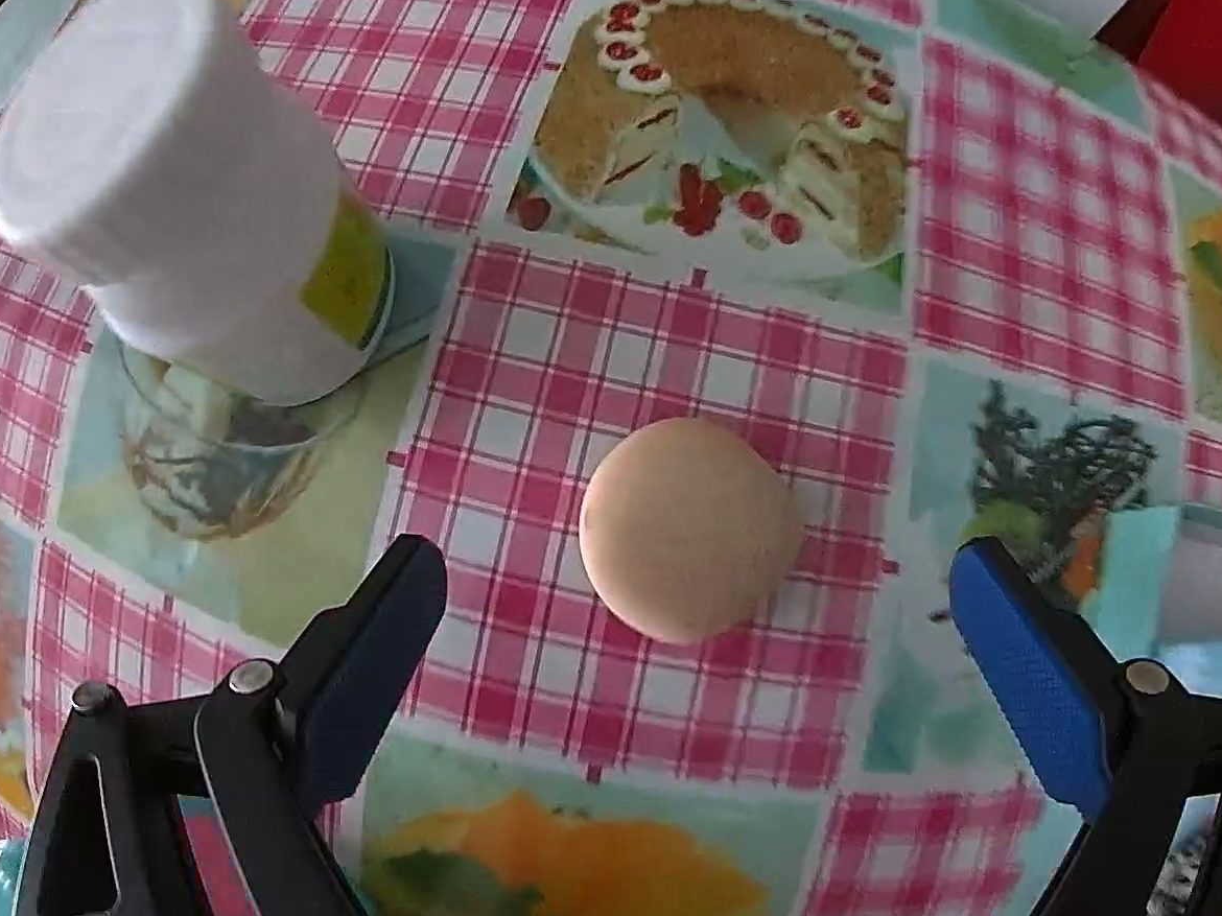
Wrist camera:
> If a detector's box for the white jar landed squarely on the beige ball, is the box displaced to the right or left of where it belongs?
right
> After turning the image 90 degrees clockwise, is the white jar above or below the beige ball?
above
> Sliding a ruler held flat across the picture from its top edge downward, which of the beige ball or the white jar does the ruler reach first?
the white jar
